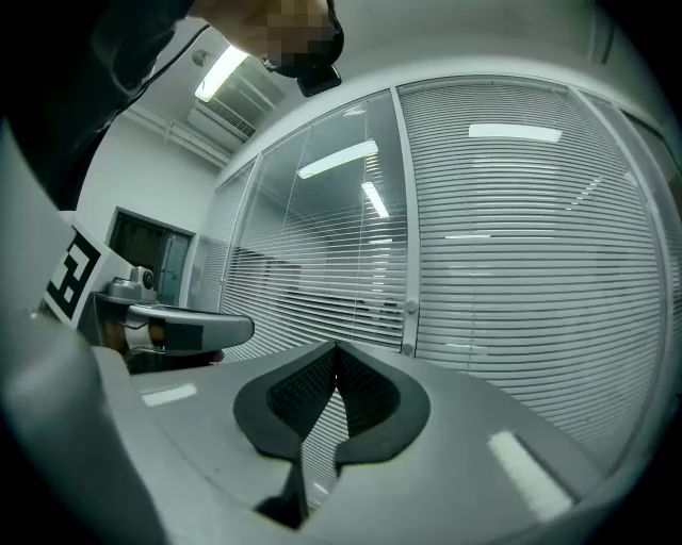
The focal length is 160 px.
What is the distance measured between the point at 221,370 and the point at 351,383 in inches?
3.01

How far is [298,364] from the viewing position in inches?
3.06

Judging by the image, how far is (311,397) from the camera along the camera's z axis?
0.268 ft

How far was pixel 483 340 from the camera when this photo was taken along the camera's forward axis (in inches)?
11.50

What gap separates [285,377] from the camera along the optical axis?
0.063m

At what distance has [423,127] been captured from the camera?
49.3 centimetres

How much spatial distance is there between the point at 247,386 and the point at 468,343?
0.458 meters

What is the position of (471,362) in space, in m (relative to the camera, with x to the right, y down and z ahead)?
(0.312, 0.225, 0.290)

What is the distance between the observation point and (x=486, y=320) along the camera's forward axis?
294 millimetres

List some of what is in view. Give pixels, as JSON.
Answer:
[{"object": "slats", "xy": [309, 266]}, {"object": "blinds", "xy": [532, 235]}]

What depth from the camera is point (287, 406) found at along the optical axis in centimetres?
6.3

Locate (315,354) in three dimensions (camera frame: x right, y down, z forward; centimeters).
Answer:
(-1.6, 5.4, 9.2)

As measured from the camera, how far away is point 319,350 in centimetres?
9.6

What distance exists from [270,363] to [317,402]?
46mm
